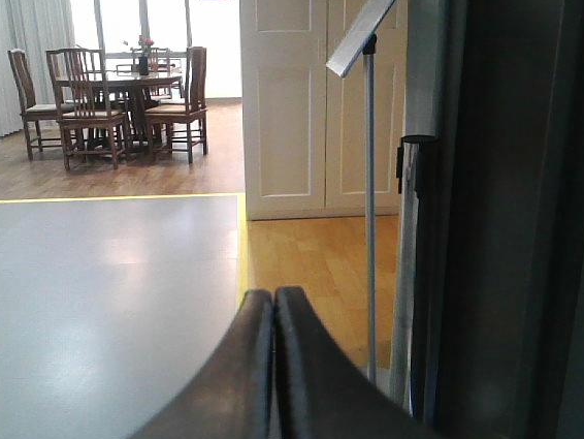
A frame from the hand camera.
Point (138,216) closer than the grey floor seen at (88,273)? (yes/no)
no

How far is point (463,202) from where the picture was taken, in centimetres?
Estimated at 98 centimetres.

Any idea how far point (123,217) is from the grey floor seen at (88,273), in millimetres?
Somewhere around 715 millimetres.

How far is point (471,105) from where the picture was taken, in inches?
38 inches, roughly.

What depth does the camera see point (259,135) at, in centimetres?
Somewhere near 276 centimetres.

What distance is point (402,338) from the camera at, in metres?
About 1.14 metres from the camera.

